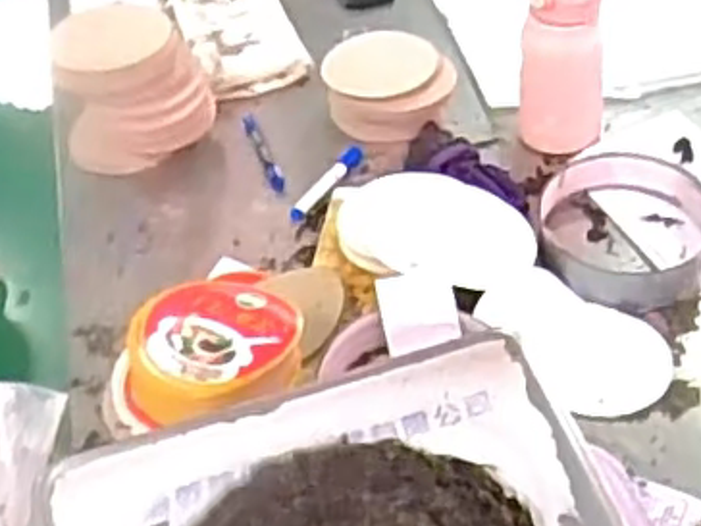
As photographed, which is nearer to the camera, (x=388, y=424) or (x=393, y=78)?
(x=388, y=424)

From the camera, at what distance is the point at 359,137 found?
133.7 centimetres

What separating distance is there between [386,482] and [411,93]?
2.528ft

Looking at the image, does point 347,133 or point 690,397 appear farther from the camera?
point 347,133

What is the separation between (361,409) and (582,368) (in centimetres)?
42.2

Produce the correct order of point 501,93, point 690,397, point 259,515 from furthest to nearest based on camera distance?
1. point 501,93
2. point 690,397
3. point 259,515

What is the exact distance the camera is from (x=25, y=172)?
7.741 feet

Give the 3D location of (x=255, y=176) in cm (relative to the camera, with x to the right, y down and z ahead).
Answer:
(-11.1, -10.2, 130.4)

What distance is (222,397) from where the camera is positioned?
0.91 meters

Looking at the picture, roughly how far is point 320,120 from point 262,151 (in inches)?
3.32

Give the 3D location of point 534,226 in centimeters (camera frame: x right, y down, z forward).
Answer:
(19.9, -3.9, 116.9)

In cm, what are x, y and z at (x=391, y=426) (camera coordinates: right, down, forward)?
(2.6, 10.1, 67.6)

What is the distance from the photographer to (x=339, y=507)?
616 mm

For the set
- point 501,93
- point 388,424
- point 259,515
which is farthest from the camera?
point 501,93

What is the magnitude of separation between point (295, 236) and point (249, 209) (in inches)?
2.96

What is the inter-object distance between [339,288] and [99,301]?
256mm

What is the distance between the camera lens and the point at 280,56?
143.8 cm

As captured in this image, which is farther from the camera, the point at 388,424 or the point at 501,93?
the point at 501,93

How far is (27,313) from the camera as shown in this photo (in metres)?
2.15

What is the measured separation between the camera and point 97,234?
1.23 meters

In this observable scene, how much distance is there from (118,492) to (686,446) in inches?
21.82

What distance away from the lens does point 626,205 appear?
119.4 centimetres

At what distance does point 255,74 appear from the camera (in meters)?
1.42
